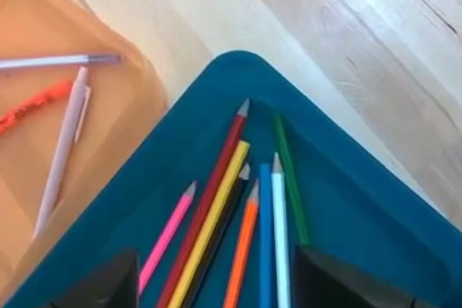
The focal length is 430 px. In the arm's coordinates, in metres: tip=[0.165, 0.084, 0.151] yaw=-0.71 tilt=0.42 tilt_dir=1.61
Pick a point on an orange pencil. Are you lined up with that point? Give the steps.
Orange pencil: at (248, 224)
Where the gripper would land: (267, 204)
Error right in the image ≈ -0.011 m
Error up in the image ≈ -0.011 m
Image right, in the arm's axes = (cos(yaw), sin(yaw)) = (cos(-0.71), sin(-0.71)) = (0.758, -0.652)
Image up, in the arm's axes = (-sin(yaw), cos(yaw)) = (0.652, 0.758)
Move = error right × image right + error up × image up = -0.011 × (0.758, -0.652) + (-0.011) × (0.652, 0.758) = (-0.016, -0.001) m
Target = tip + move = (0.165, 0.084) + (-0.016, -0.001) = (0.149, 0.083) m
Distance to move = √((-0.016)² + (-0.001)²) = 0.016 m
Lined up (within 0.02 m)? 0.016 < 0.02, so yes
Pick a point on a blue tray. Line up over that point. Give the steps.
Blue tray: at (377, 226)
Where the gripper would land: (267, 204)
Error right in the image ≈ 0.064 m
Error up in the image ≈ -0.011 m
Image right, in the arm's axes = (cos(yaw), sin(yaw)) = (cos(-0.71), sin(-0.71)) = (0.758, -0.652)
Image up, in the arm's axes = (-sin(yaw), cos(yaw)) = (0.652, 0.758)
Move = error right × image right + error up × image up = 0.064 × (0.758, -0.652) + (-0.011) × (0.652, 0.758) = (0.041, -0.050) m
Target = tip + move = (0.165, 0.084) + (0.041, -0.050) = (0.206, 0.034) m
Distance to move = √(0.041² + (-0.050)²) = 0.065 m
Lined up already (within 0.02 m)? 0.065 ≥ 0.02, so no
